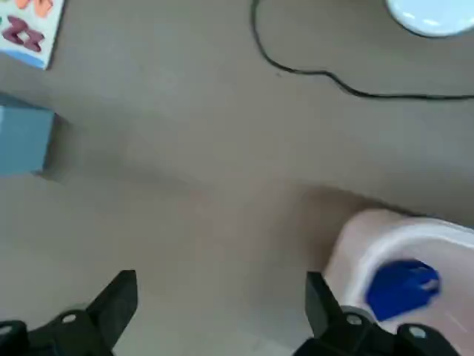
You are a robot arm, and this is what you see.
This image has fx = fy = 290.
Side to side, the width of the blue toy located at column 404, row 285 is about 6.7 cm.
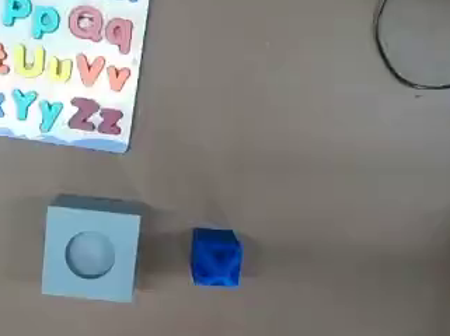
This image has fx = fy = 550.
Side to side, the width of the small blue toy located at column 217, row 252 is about 5.1 cm.
